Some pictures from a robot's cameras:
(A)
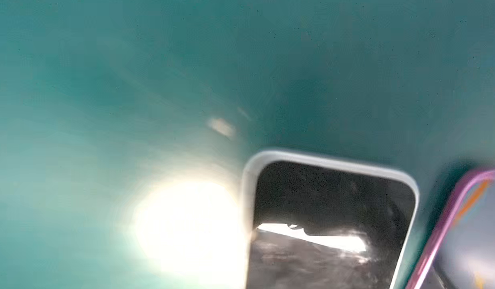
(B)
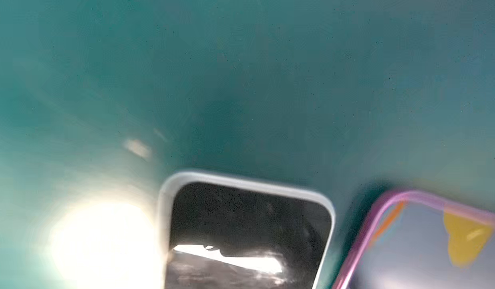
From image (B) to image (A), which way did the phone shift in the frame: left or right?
right

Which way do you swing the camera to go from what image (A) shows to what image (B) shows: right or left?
right

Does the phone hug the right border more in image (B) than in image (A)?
no

